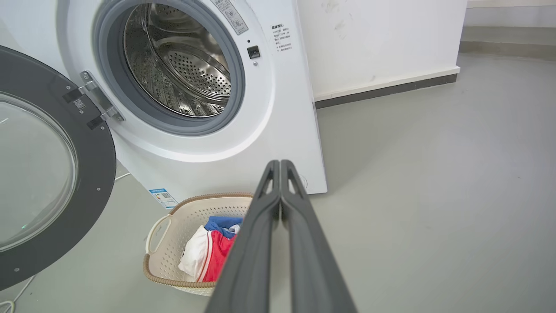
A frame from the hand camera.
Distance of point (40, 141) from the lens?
41.6 cm
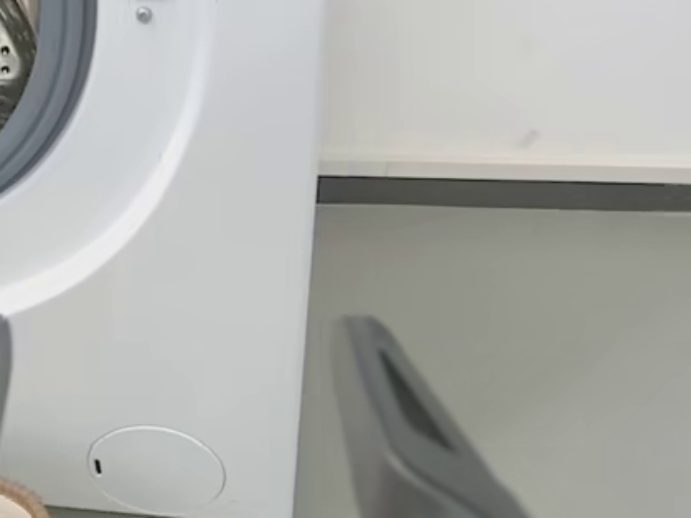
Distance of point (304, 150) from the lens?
48.0 cm
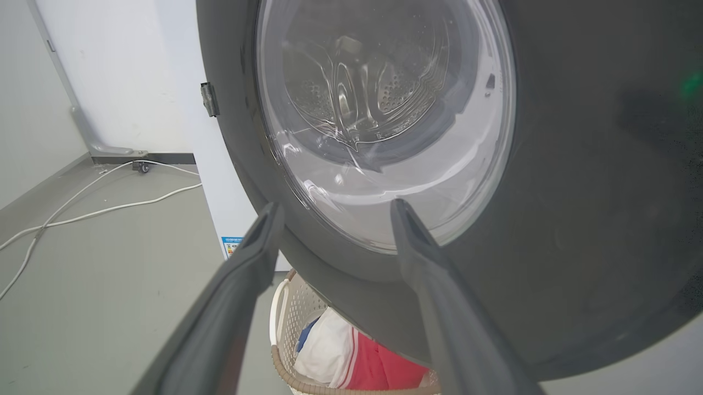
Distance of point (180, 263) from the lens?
69.6 cm
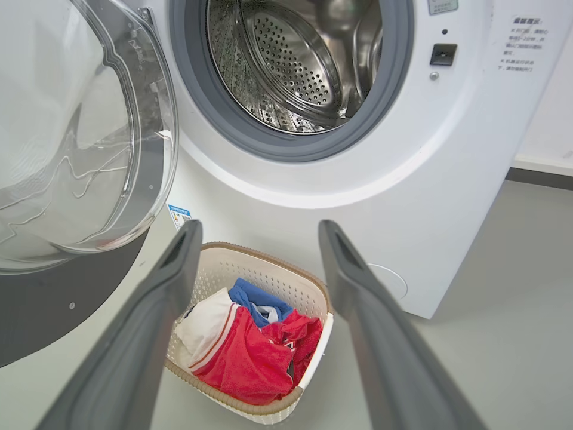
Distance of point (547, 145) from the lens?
84.2 cm
